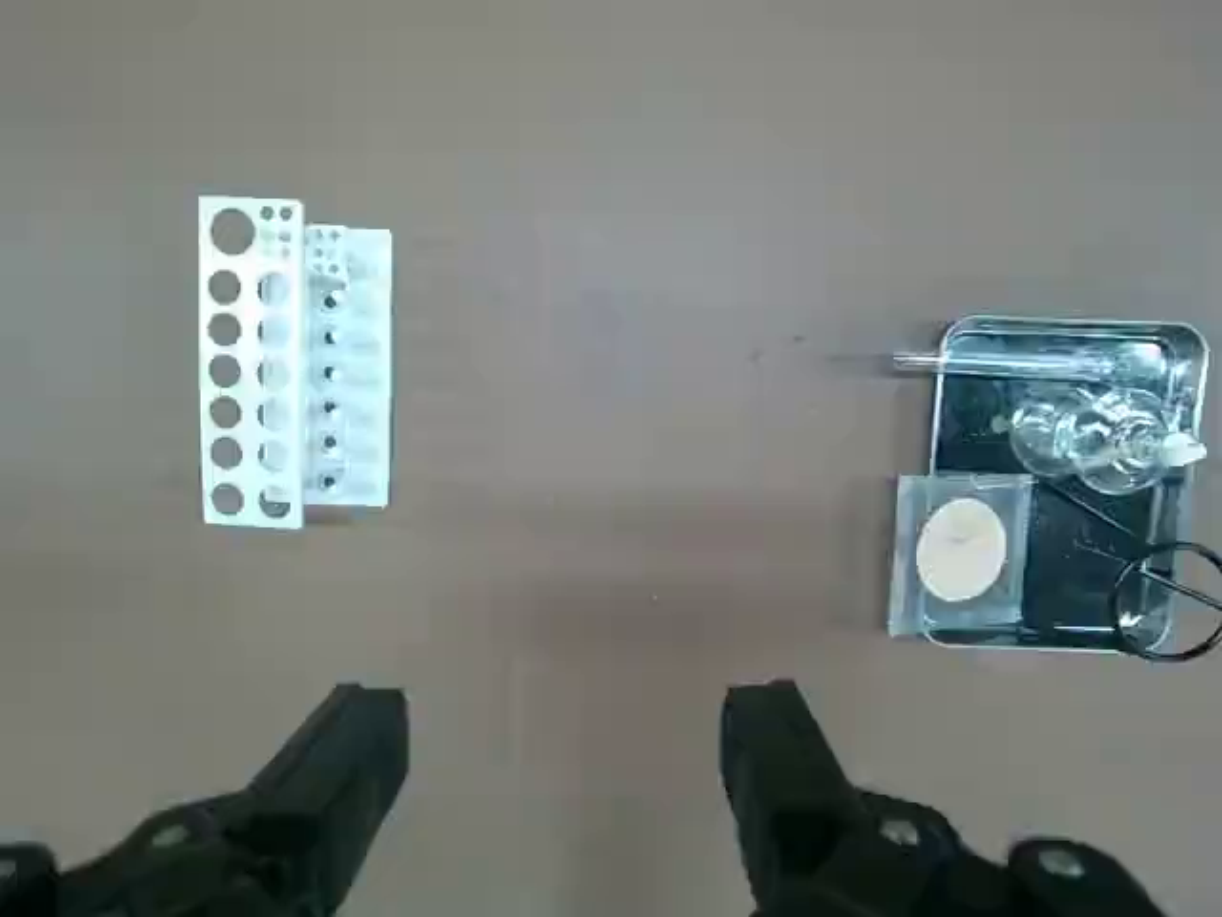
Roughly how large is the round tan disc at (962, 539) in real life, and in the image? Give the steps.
Actual size ≈ 8.1 cm
Edges: (962, 499), (962, 600)
Apparent size = 600 - 499 = 101 px
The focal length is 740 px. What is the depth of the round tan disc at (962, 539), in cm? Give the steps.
Depth = focal length · actual size / apparent size = 740 · 8.1 / 101 = 59.3 cm
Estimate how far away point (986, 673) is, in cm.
61.0
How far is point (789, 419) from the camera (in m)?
0.587
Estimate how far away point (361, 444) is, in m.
0.593
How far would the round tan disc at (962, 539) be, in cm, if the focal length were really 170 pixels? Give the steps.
Depth = focal length · actual size / apparent size = 170 · 8.1 / 101 = 13.6 cm
